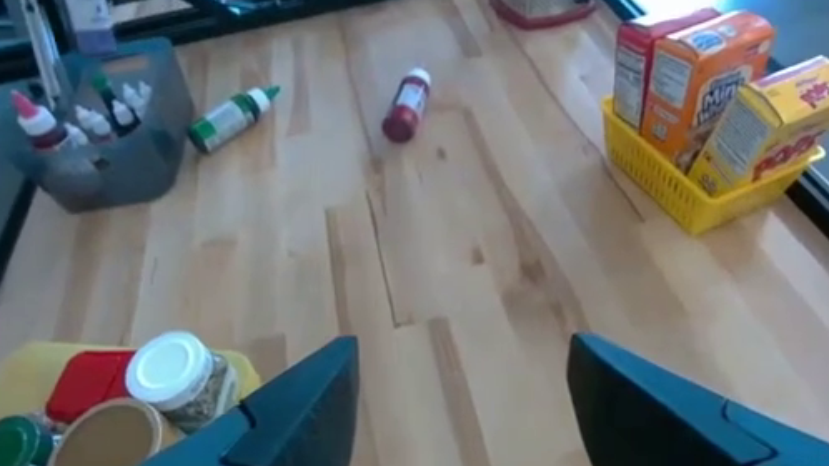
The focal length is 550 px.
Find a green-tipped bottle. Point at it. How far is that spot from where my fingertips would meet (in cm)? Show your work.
Where the fingertips would meet: pixel (476, 362), depth ≈ 10.9 cm
Green-tipped bottle: pixel (233, 117), depth ≈ 60.3 cm
Ahead = object depth - fingertip depth = 60.3 - 10.9 = 49.4 cm
Right of the fingertips ≈ -22.2 cm
Down from the fingertips ≈ -18.8 cm
Distance = √(ahead² + right² + down²) = √(49.4² + (-22.2)² + (-18.8)²) = 57.3 cm
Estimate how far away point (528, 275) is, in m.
0.448
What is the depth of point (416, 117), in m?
0.566
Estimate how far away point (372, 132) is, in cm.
59.5
